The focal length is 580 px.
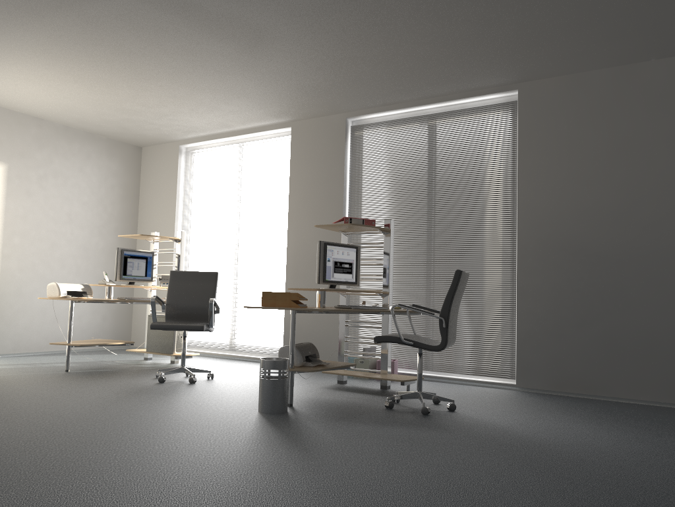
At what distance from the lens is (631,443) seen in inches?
138

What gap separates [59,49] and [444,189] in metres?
3.94

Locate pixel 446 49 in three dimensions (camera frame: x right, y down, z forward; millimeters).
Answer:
(947, -1766, 5076)

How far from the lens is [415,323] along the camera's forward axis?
6240mm

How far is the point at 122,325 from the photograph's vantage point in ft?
27.7

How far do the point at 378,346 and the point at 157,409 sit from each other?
9.59 feet

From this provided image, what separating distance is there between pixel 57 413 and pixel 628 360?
4.54 metres

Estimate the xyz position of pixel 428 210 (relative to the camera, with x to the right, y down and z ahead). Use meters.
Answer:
(0.98, -0.46, 6.27)

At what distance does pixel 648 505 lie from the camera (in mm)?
2407

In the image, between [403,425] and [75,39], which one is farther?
[75,39]

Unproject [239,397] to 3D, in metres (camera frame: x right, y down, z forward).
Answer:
(-0.79, 1.15, 4.70)

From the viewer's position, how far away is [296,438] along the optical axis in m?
3.38

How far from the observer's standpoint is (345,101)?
256 inches

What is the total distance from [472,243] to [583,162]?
130cm

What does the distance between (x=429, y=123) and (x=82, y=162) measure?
15.6ft

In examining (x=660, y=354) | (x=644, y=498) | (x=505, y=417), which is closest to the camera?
(x=644, y=498)

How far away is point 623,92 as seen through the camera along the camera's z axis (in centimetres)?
526

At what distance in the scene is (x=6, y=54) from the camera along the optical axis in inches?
215

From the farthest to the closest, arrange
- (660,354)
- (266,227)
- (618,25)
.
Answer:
(266,227) > (660,354) > (618,25)

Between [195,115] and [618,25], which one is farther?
[195,115]

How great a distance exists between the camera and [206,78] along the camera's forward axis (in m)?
5.93

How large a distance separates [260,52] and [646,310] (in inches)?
160

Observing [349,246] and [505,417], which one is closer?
[505,417]
